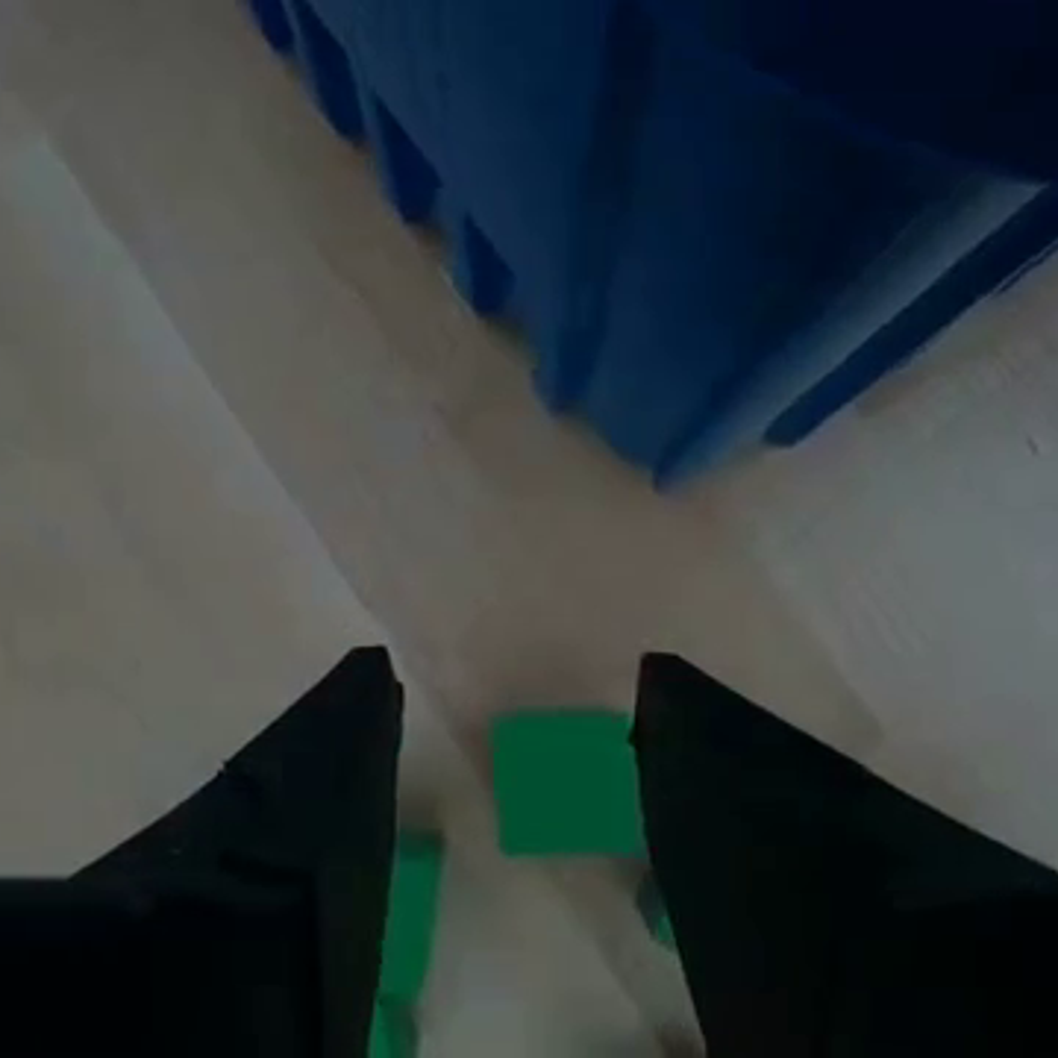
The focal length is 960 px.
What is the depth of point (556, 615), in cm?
23.6
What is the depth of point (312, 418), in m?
0.249
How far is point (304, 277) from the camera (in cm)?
25.5
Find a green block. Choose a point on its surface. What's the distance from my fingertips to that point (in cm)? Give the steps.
Where the fingertips would meet: at (522, 695), depth ≈ 10.9 cm
Green block: at (562, 747), depth ≈ 20.2 cm
Forward = object depth - fingertip depth = 20.2 - 10.9 = 9.3 cm
Right of the fingertips ≈ 1.7 cm
Down from the fingertips ≈ 2.7 cm
Total distance = sqrt(forward^2 + right^2 + down^2) = sqrt(9.3^2 + 1.7^2 + 2.7^2) = 9.8 cm
